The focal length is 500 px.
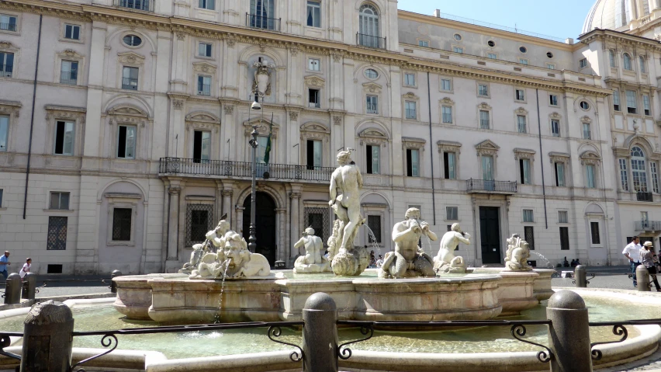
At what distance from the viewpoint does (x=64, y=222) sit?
2373 cm

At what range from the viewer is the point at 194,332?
7.36m

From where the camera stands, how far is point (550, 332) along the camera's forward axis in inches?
171

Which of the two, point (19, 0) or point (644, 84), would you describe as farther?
point (644, 84)

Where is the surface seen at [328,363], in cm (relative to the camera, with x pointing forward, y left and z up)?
(432, 2, -153)

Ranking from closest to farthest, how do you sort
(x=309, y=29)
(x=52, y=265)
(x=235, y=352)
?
(x=235, y=352) < (x=52, y=265) < (x=309, y=29)

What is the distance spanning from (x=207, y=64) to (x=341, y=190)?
1911 centimetres

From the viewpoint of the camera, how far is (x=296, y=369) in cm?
497

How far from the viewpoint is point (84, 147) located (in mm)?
24203

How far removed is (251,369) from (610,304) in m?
9.10

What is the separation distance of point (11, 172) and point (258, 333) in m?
21.1

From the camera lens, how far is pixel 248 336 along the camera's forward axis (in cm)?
707

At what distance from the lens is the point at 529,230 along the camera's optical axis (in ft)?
110

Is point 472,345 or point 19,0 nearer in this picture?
point 472,345

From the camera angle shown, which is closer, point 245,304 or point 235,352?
point 235,352

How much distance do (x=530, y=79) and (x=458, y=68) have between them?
5.80 metres

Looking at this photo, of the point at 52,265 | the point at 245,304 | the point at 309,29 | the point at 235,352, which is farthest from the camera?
the point at 309,29

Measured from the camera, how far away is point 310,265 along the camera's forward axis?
36.8 ft

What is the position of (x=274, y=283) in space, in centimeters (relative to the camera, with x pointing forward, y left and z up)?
(755, 85, -146)

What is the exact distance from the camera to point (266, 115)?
27.7 metres

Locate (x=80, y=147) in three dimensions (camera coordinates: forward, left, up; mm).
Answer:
(24359, 12132, 1843)

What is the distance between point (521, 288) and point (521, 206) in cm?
2569

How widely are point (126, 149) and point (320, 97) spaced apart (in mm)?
10950
